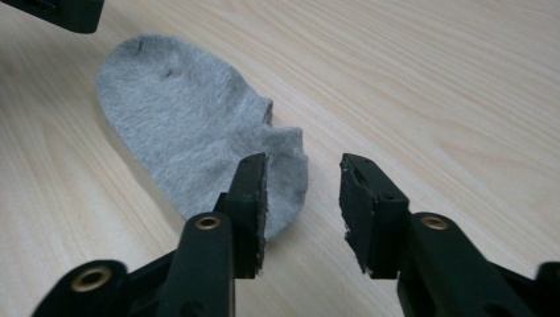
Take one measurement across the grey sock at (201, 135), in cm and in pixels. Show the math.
Real size ~ 7.6 cm
Edge pixels: (157, 183), (248, 87)
Apparent size = sqrt((248 - 157)**2 + (183 - 87)**2) = 132 px
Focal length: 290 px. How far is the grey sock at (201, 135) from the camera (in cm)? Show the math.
Depth = focal length * real size / apparent size = 290 * 7.6 / 132 = 16.7 cm
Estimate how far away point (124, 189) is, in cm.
16.4
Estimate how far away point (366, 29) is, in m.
0.24
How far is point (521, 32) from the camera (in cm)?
24.7
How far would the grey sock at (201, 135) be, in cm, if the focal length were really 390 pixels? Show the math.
Depth = focal length * real size / apparent size = 390 * 7.6 / 132 = 22.5 cm
